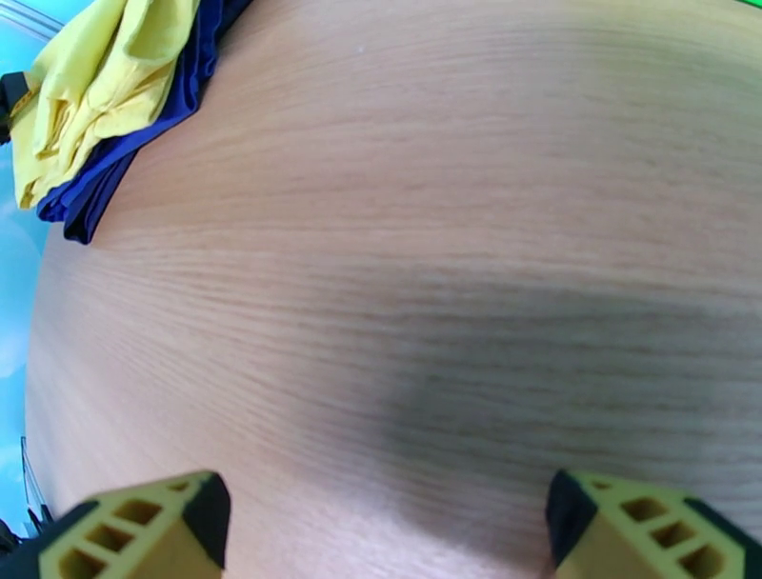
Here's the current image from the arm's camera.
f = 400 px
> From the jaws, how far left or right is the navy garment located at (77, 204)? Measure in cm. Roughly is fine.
left 30
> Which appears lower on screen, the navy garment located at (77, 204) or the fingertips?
the fingertips
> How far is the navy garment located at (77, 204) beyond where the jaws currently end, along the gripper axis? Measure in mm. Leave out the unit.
228
